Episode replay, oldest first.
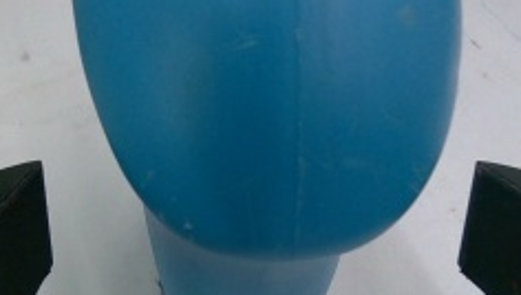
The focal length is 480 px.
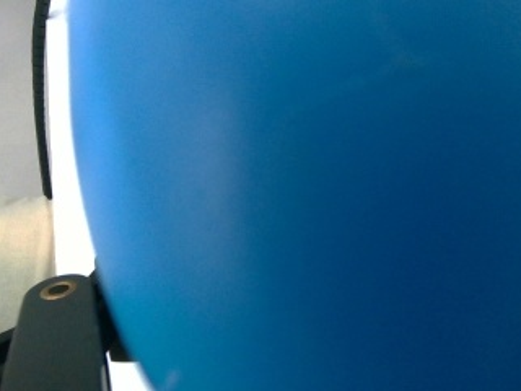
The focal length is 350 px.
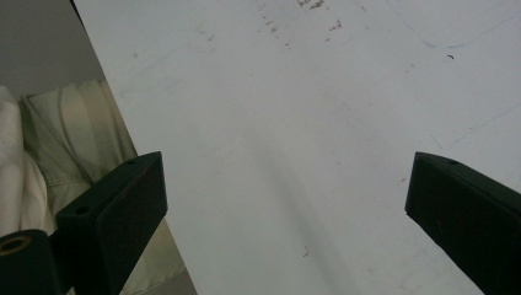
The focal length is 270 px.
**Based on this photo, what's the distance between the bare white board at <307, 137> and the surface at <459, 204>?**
roughly 18.0 cm

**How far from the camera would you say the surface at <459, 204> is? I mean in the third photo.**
roughly 7.5 cm

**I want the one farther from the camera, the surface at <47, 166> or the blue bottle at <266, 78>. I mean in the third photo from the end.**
the surface at <47, 166>

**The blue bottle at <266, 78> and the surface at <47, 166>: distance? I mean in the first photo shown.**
roughly 19.9 cm

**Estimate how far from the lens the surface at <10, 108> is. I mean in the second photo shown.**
roughly 102.6 cm

